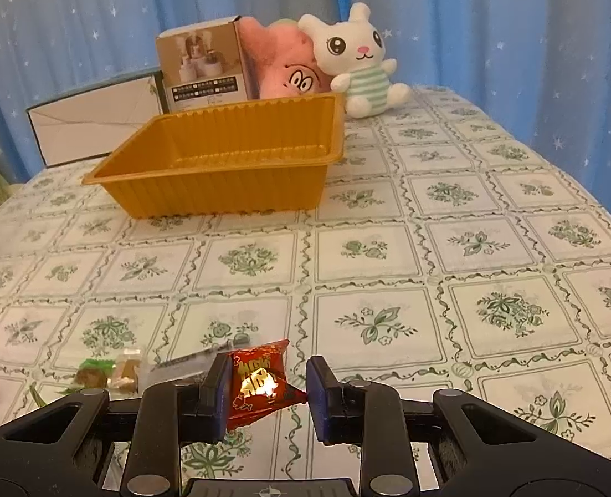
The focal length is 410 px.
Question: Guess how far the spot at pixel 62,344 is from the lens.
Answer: 292 mm

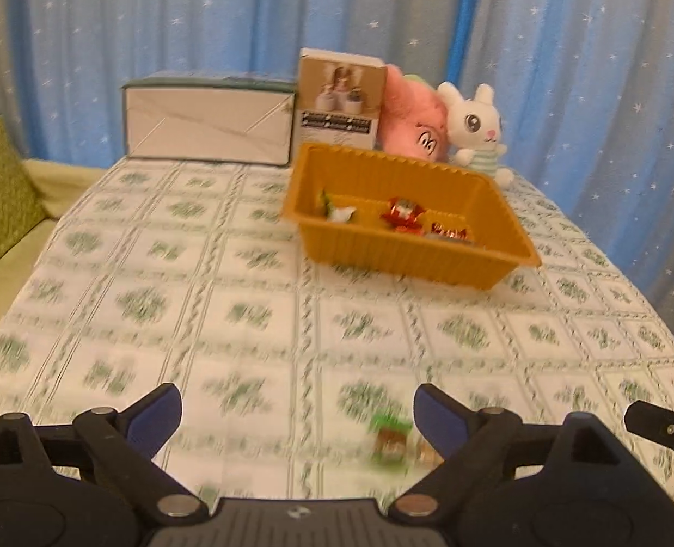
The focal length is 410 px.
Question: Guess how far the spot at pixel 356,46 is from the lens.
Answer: 817 mm

